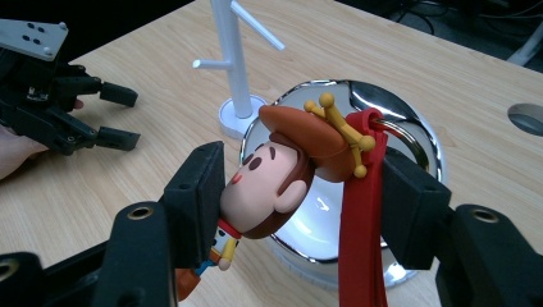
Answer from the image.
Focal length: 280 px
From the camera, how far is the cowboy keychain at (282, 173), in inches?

3.3 inches

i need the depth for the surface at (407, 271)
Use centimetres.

20.7 centimetres

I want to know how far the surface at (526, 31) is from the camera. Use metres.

1.354 metres

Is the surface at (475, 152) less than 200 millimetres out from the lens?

nope

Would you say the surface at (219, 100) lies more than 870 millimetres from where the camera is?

nope

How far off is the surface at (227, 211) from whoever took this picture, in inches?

3.3 inches

